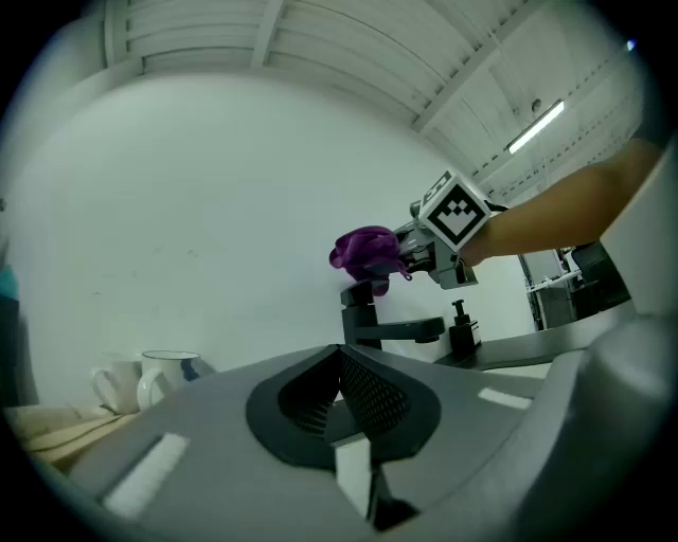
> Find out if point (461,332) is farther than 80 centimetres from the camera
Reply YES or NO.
NO.
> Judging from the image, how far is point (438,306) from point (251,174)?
58.9 centimetres.
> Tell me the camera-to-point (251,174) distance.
31.8 centimetres.
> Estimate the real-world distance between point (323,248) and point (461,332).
42.1 centimetres.
